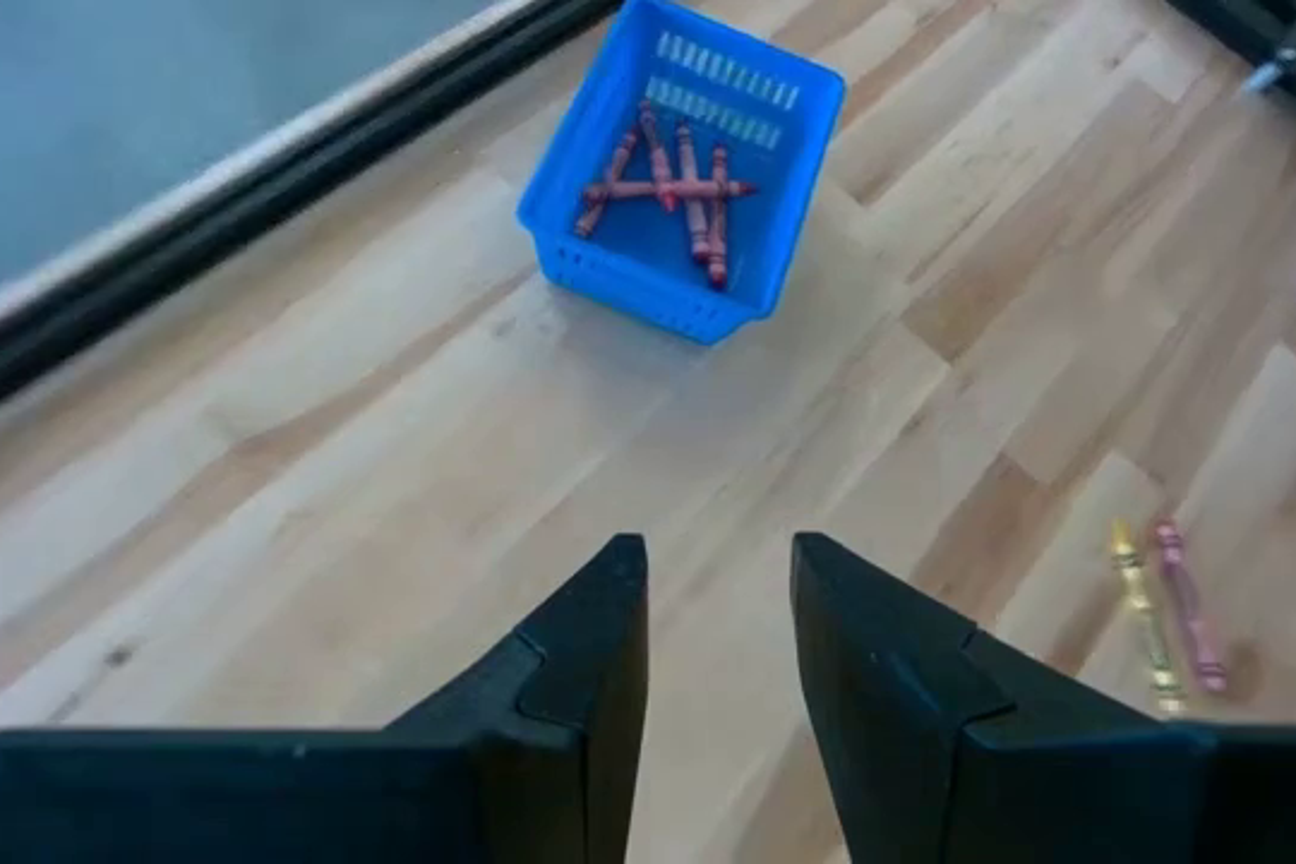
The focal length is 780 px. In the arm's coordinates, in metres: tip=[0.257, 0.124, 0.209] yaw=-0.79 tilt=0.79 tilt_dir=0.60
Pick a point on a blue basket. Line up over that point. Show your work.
Blue basket: pixel (754, 97)
Spot straight below the gripper: (587, 713)
Error right in the picture ≈ 0.071 m
Error up in the picture ≈ 0.299 m
Picture right, in the arm's axes = (cos(yaw), sin(yaw)) = (cos(-0.79), sin(-0.79)) = (0.704, -0.710)
Picture up, in the arm's axes = (-sin(yaw), cos(yaw)) = (0.710, 0.704)
Move = error right · picture right + error up · picture up = 0.071 · (0.704, -0.710) + 0.299 · (0.710, 0.704) = (0.262, 0.160) m
Target = tip + move = (0.257, 0.124) + (0.262, 0.160) = (0.519, 0.284) m
Distance to move = √(0.262² + 0.160²) = 0.307 m
Lined up to begin with (within 0.02 m)? 0.307 ≥ 0.02, so no
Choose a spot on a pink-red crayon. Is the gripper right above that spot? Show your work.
Pink-red crayon: pixel (685, 133)
Spot straight below the gripper: (587, 713)
Error right in the picture ≈ 0.040 m
Error up in the picture ≈ 0.293 m
Picture right, in the arm's axes = (cos(yaw), sin(yaw)) = (cos(-0.79), sin(-0.79)) = (0.704, -0.710)
Picture up, in the arm's axes = (-sin(yaw), cos(yaw)) = (0.710, 0.704)
Move = error right · picture right + error up · picture up = 0.040 · (0.704, -0.710) + 0.293 · (0.710, 0.704) = (0.236, 0.178) m
Target = tip + move = (0.257, 0.124) + (0.236, 0.178) = (0.493, 0.302) m
Distance to move = √(0.236² + 0.178²) = 0.296 m
Lined up (within 0.02 m)? 0.296 ≥ 0.02, so no
